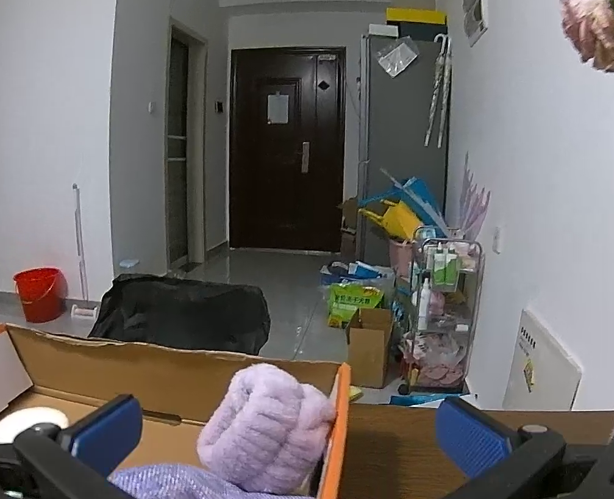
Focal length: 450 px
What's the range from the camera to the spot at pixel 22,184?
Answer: 2.6 m.
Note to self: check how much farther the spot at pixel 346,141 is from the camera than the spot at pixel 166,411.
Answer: Roughly 4.2 m farther from the camera.
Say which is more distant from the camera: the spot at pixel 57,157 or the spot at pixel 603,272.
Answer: Farther: the spot at pixel 57,157
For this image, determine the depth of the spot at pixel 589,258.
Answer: 0.8 m from the camera.
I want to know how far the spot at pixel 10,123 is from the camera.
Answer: Around 2.5 m.
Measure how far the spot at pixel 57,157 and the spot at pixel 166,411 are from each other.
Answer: approx 2.7 m
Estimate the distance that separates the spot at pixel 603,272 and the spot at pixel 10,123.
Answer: Close to 3.3 m.
